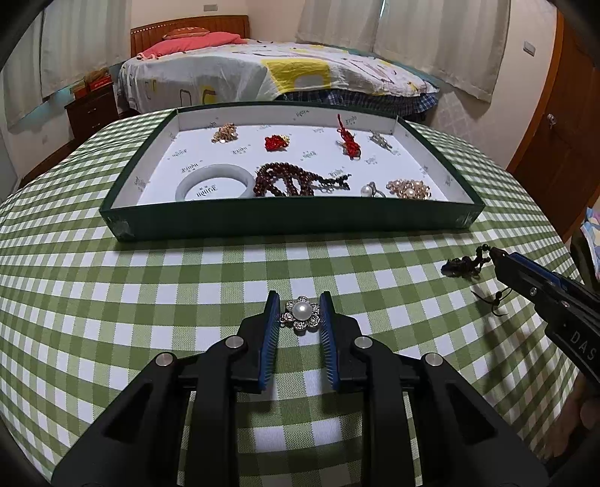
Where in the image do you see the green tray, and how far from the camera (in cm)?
(285, 221), 15.2 cm

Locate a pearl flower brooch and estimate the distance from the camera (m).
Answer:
[301,312], 0.123 m

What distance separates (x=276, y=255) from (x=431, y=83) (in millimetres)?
1714

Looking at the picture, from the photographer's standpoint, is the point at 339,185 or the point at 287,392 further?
the point at 339,185

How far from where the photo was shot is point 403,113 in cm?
102.1

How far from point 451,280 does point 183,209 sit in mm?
199

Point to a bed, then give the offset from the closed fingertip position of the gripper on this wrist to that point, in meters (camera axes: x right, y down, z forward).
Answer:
(270, 71), offset (-0.064, -0.398, 0.261)

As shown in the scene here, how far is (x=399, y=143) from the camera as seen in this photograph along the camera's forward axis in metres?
0.300

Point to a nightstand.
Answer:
(92, 108)

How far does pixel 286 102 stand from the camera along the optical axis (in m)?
0.271

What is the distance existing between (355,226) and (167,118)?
25.5cm

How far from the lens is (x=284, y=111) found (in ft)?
0.908

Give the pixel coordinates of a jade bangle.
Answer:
(217, 182)

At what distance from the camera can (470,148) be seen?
1.426ft

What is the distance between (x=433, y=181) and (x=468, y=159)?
21.1 cm

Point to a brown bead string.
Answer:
(288, 180)

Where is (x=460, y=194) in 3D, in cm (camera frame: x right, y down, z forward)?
(17.2, -5.0, 20.2)

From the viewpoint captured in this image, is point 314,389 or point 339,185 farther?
point 339,185

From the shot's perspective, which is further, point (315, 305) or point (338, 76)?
point (338, 76)

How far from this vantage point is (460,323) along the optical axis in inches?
5.07

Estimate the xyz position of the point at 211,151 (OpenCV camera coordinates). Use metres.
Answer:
(-0.099, -0.100, 0.229)

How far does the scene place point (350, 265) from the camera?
153 mm

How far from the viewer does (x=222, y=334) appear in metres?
0.114
